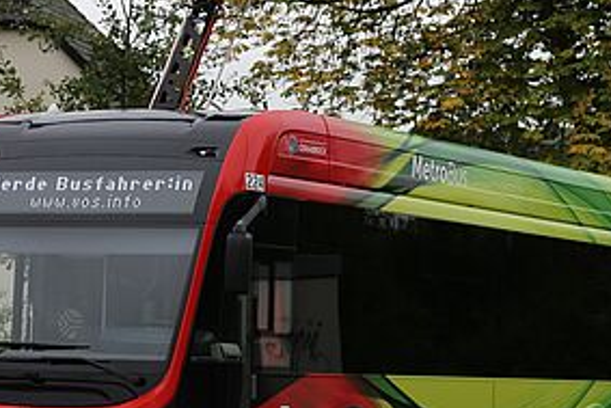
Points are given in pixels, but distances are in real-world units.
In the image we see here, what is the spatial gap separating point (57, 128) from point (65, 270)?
148cm

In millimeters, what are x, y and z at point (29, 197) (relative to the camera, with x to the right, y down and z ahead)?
(-2059, -48, 18138)

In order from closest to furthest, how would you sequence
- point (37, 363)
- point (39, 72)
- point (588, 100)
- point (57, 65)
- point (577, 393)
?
point (37, 363) → point (577, 393) → point (588, 100) → point (57, 65) → point (39, 72)

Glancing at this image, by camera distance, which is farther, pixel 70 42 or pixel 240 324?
pixel 70 42

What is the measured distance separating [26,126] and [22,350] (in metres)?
2.09

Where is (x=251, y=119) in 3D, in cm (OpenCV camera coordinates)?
(-40, -63, 1815)

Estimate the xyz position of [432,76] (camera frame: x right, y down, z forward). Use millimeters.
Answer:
(1887, -1887, 35994)

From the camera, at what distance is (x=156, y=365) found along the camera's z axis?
17.2 meters

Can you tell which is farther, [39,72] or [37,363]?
[39,72]

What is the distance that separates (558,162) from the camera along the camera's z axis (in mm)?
34025

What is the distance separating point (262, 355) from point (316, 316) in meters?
0.88

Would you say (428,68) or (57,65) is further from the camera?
(57,65)

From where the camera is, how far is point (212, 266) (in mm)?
17492

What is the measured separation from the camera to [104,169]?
18.1m

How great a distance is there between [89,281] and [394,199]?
127 inches

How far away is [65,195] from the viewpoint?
18.0 metres

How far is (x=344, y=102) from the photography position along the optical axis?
1464 inches

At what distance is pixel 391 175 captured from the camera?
19.9 m

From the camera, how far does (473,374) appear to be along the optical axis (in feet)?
69.4

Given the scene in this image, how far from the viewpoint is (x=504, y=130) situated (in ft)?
114

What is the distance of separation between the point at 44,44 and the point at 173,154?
10.0m

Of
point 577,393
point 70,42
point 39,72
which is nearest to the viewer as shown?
point 577,393

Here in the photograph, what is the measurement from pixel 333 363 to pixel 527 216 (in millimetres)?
3953
